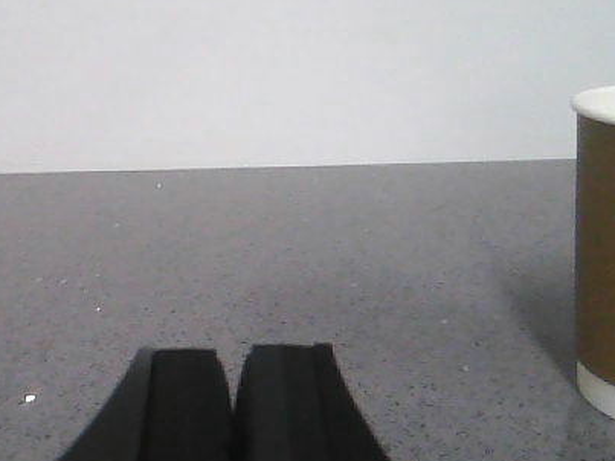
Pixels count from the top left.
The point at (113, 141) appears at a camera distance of 27.0 inches.
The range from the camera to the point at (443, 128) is 27.8 inches.
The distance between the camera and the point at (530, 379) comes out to 14.4 inches.
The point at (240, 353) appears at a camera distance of 15.1 inches.
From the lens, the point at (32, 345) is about 15.4 inches away.
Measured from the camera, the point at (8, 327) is 16.1 inches away.
